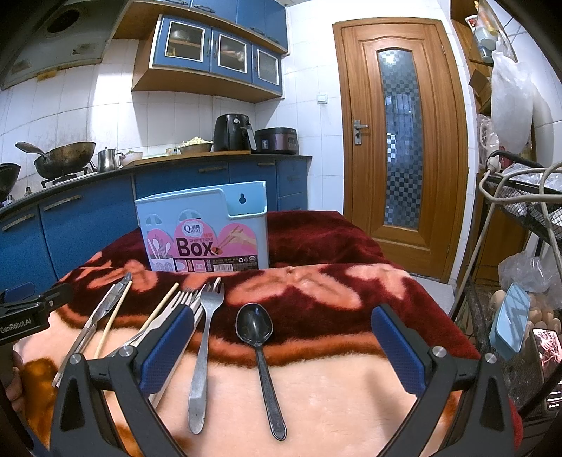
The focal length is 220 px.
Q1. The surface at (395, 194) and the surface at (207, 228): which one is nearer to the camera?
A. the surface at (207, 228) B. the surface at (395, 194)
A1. A

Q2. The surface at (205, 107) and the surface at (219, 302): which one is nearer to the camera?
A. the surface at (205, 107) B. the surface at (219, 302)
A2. B

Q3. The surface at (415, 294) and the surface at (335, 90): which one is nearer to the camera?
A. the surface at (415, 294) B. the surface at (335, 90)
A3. A

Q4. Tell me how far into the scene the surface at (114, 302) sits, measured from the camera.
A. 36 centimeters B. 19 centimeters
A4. B

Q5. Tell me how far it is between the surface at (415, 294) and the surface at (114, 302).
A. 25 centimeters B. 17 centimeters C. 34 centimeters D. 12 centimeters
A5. C

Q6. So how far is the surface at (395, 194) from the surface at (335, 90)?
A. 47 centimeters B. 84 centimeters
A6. B

